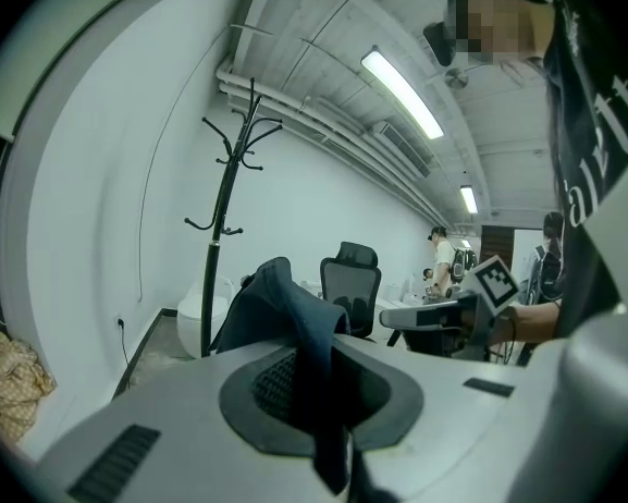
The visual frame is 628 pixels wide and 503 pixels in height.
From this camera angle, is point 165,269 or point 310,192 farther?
point 310,192

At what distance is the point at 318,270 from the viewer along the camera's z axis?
2386 mm

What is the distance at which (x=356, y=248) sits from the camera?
1246 millimetres

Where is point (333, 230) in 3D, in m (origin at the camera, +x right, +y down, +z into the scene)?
(0.294, -0.319, 2.442)

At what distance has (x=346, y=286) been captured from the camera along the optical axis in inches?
47.26

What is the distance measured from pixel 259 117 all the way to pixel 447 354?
248.8 centimetres

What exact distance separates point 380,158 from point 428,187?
65.80 inches

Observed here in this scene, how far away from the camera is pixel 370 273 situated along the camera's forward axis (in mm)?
1276

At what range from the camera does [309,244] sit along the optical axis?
2.266 metres

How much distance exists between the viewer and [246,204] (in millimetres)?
1791

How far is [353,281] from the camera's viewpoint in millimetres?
1224

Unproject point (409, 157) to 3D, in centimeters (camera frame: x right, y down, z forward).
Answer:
(144.7, -142.3, 208.3)

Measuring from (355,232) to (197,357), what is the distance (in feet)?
8.474

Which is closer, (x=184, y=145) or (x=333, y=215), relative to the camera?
(x=184, y=145)

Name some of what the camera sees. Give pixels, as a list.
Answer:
- cloth [286,311]

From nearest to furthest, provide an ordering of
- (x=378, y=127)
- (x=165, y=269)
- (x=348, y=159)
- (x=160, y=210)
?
(x=160, y=210) < (x=165, y=269) < (x=378, y=127) < (x=348, y=159)

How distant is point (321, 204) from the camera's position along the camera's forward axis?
2295mm

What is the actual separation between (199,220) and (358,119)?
2400 mm
